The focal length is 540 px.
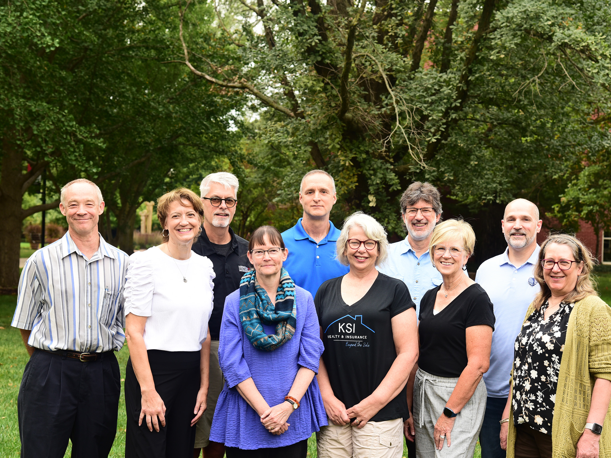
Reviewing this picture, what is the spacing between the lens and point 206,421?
13.1 feet

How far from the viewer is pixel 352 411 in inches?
130

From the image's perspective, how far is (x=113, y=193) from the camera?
21.5 meters

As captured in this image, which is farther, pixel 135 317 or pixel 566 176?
pixel 566 176

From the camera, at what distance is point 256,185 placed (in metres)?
27.4

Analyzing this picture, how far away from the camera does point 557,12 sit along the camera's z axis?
9.81 m

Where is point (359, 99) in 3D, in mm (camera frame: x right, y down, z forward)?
(1159, -2805, 11683)

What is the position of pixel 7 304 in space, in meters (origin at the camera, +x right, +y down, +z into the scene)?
(-7.93, 2.01, 14.68)

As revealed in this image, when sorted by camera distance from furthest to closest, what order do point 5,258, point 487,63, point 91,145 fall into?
point 5,258 > point 91,145 > point 487,63

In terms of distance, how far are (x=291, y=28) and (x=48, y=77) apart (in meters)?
6.06

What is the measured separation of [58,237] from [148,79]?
28997 millimetres

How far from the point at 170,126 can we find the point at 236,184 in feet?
40.9

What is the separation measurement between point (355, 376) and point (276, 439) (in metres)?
0.60

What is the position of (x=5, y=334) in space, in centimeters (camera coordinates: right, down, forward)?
(-612, 216, 1127)

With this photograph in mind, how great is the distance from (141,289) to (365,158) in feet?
29.4

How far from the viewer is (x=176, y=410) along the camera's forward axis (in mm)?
3554

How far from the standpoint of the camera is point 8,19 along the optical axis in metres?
10.3

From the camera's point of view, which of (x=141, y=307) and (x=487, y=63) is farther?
(x=487, y=63)

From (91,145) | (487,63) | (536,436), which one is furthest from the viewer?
(91,145)

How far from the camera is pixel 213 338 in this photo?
403 centimetres

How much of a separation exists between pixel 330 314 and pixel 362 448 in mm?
831

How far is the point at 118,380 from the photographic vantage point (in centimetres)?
375

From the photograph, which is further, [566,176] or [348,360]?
[566,176]
